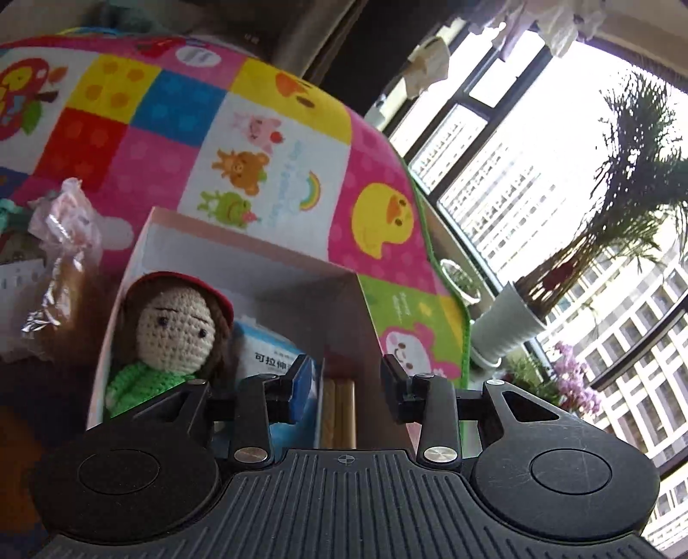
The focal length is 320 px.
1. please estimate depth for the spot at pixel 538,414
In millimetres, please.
Its depth is about 74 millimetres.
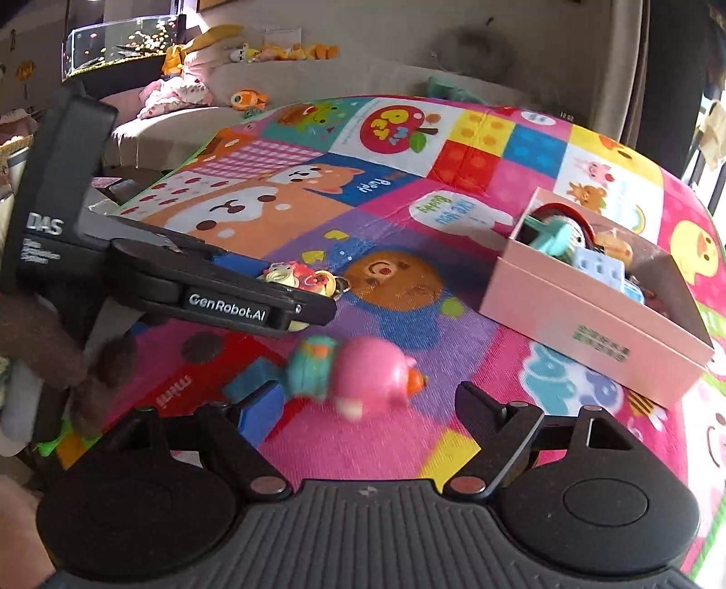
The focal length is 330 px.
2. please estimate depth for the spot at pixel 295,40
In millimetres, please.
Its depth is about 1407 millimetres.
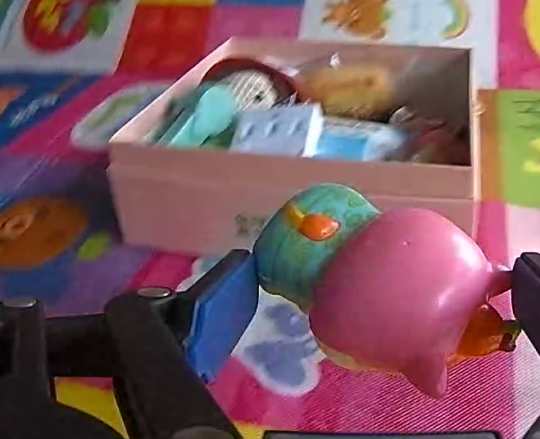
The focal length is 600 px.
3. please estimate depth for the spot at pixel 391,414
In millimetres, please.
Its depth is about 242 millimetres.
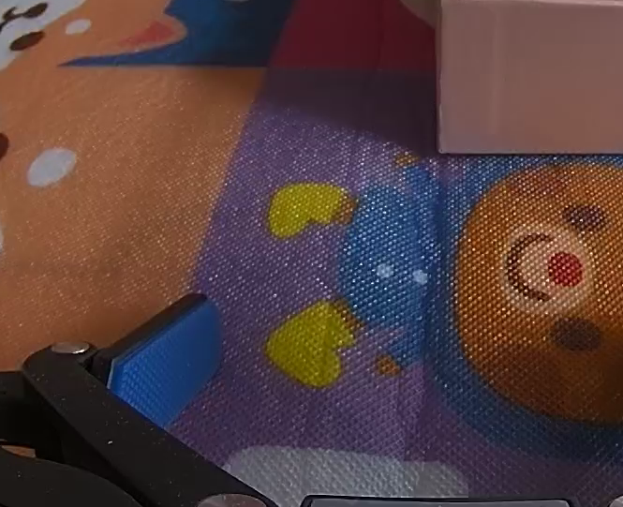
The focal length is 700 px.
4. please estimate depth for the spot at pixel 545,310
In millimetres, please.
Its depth is about 157 millimetres.
